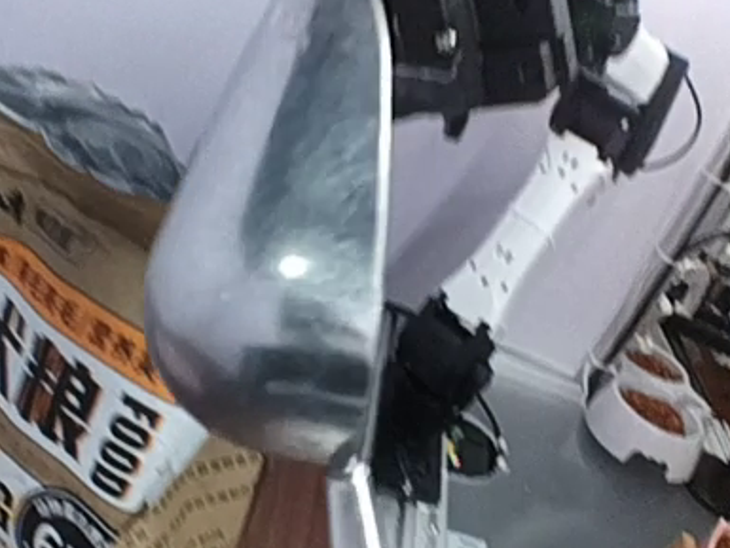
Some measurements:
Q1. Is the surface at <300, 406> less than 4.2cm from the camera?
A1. no

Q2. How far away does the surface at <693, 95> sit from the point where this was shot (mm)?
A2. 639mm from the camera.

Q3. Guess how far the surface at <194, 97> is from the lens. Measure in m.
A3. Estimated at 0.722m.

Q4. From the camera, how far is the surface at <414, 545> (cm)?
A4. I'd estimate 50.8cm.

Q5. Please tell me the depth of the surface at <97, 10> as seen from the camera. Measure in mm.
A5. I'd say 678mm.

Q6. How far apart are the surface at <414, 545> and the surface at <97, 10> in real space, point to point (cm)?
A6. Approximately 67.8cm.

